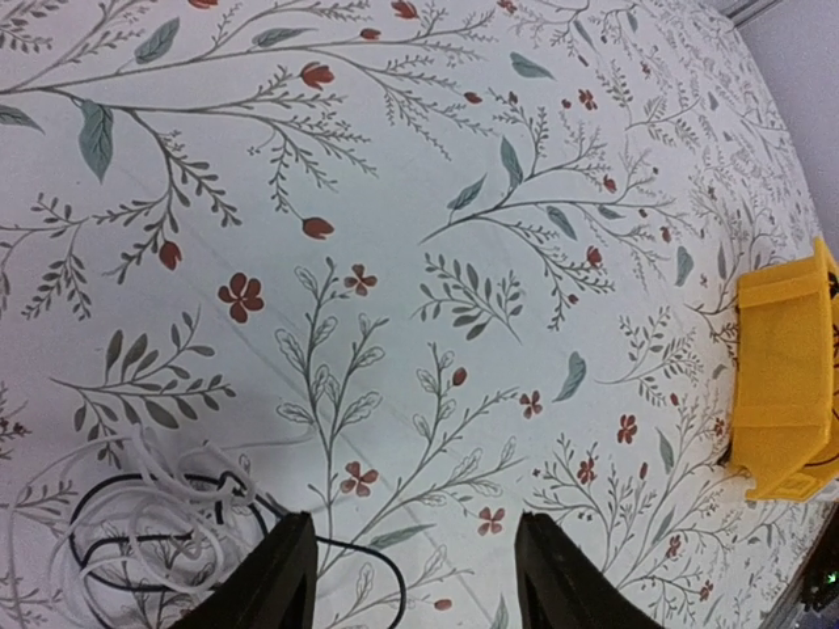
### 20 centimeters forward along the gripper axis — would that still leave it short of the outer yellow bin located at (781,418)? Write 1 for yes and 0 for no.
0

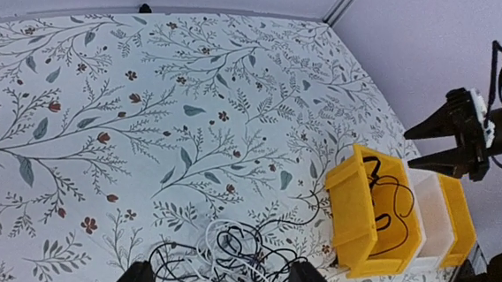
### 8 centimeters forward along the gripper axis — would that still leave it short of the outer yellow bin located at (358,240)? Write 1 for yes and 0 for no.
1

